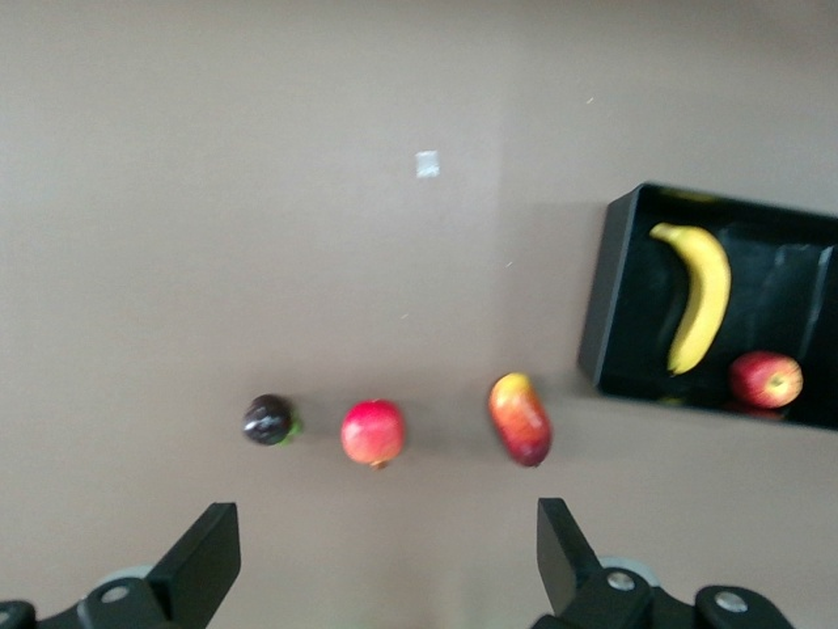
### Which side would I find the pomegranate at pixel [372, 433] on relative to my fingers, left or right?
left

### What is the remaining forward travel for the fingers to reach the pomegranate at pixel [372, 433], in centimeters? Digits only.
43

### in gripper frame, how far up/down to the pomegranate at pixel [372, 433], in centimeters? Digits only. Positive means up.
-11

